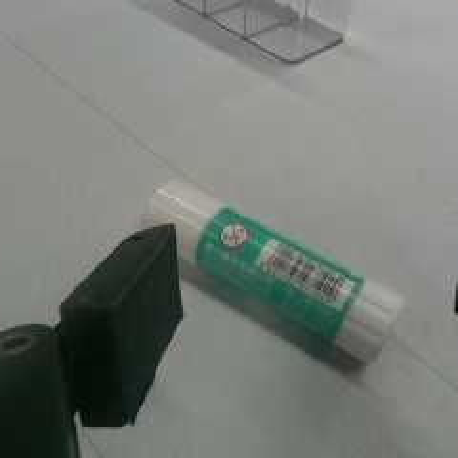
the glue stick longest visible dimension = 9.5 cm.
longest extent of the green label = 5.5 cm.
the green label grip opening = 2.3 cm.
